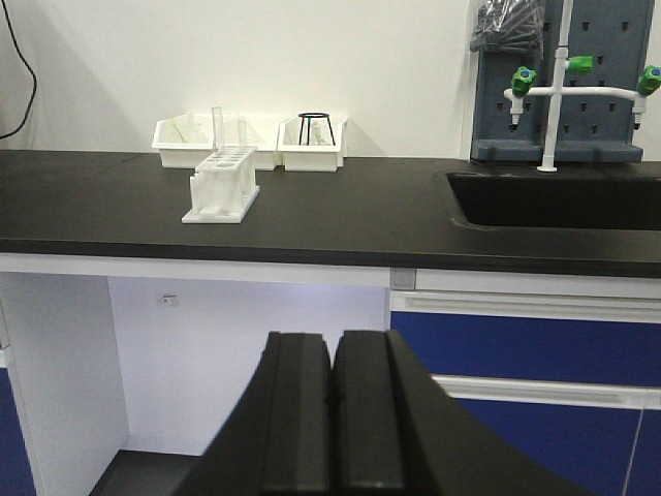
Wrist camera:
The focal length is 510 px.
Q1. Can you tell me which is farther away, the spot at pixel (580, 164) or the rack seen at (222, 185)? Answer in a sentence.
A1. Of the pair the spot at pixel (580, 164) and the rack seen at (222, 185), the one farther out is the spot at pixel (580, 164).

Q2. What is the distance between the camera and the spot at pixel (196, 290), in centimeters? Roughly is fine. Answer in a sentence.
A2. The camera sees the spot at pixel (196, 290) at a depth of 123 centimeters.

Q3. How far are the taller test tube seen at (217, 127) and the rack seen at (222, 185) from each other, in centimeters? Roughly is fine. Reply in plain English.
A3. Straight-line distance, the taller test tube seen at (217, 127) to the rack seen at (222, 185): 45 centimeters.

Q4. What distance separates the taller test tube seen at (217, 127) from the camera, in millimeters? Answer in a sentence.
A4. Looking through the camera, the taller test tube seen at (217, 127) is about 1290 millimeters away.

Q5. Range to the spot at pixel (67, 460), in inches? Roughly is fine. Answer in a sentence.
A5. Seen from the camera, the spot at pixel (67, 460) lies at a depth of 44 inches.

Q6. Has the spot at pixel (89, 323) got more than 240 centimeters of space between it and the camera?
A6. No

